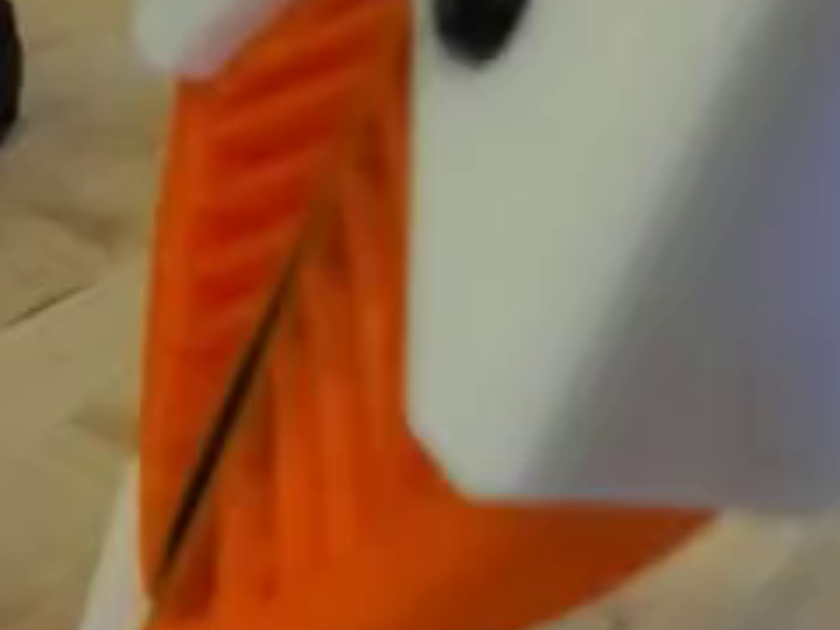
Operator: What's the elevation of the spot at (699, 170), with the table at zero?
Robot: 24.2 cm.
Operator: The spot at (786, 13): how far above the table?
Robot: 25.1 cm.
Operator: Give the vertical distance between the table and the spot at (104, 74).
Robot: 0.0 cm.
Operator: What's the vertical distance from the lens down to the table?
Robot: 27.8 cm.
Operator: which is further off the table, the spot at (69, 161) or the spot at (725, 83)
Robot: The spot at (725, 83).
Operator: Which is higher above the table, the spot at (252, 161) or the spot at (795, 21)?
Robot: The spot at (795, 21).
